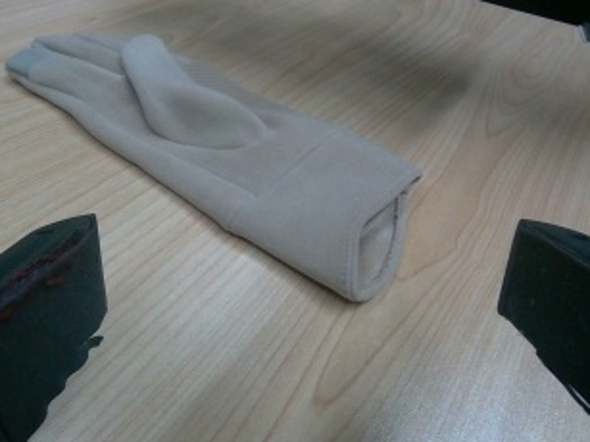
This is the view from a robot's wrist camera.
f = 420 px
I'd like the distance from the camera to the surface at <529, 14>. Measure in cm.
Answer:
About 40.7 cm
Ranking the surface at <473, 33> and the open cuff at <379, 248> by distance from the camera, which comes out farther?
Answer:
The surface at <473, 33>
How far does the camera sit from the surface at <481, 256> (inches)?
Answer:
About 6.9 in
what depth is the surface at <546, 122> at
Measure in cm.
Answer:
About 26.3 cm
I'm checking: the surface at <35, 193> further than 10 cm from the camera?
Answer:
Yes
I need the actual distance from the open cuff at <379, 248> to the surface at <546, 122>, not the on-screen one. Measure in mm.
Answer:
About 165 mm
